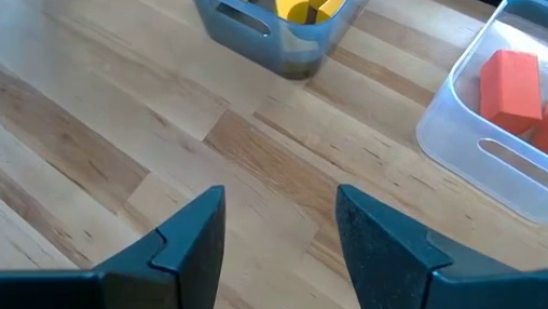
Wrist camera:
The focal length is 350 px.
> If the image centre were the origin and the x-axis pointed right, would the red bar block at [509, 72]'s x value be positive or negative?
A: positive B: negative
A
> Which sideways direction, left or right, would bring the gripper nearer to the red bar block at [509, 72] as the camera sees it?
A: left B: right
B
